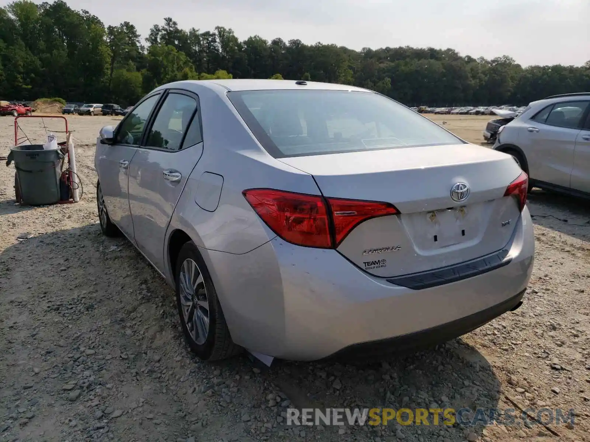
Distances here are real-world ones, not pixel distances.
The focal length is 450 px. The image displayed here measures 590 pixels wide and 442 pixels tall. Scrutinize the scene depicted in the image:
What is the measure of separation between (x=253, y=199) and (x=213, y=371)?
1.24 metres

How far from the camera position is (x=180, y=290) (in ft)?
9.76

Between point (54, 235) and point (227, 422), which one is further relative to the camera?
point (54, 235)

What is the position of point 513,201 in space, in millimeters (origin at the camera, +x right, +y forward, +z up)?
(1220, 2541, 108)

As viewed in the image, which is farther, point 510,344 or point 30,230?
point 30,230

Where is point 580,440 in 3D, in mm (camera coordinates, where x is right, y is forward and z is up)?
(1402, 2236, -1079)

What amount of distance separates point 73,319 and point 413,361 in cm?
248

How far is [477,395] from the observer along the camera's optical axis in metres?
2.55

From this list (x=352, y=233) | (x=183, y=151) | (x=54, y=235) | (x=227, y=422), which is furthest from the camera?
(x=54, y=235)

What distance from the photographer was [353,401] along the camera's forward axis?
98.9 inches

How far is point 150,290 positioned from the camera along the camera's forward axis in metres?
3.90

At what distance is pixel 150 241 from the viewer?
134 inches

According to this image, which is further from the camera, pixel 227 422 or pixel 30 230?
pixel 30 230

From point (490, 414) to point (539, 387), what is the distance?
441mm

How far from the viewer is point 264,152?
7.62 feet

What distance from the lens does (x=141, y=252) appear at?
389 centimetres

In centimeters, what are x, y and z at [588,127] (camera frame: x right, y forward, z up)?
(401, 622, 128)

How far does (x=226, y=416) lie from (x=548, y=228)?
16.2 ft

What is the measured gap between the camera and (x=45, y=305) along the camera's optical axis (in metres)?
3.64

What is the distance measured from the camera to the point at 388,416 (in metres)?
2.40

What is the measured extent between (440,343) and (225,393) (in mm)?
1220

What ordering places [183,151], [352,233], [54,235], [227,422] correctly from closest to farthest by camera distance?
1. [352,233]
2. [227,422]
3. [183,151]
4. [54,235]

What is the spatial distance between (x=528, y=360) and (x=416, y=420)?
1.00 meters
